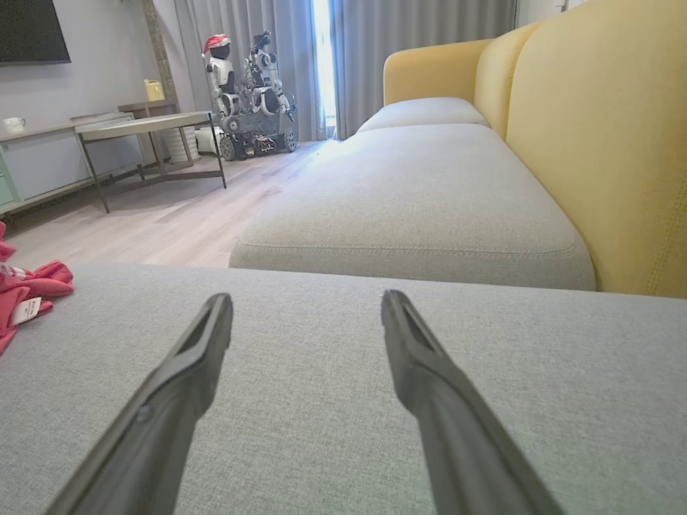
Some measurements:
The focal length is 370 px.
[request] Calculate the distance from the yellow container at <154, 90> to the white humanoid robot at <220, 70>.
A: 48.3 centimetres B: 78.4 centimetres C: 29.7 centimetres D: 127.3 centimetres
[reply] B
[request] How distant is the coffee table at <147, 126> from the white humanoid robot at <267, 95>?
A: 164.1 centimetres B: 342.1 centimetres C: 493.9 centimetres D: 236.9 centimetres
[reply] A
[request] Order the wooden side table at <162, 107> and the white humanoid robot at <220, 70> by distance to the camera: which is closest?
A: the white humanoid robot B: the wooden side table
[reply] B
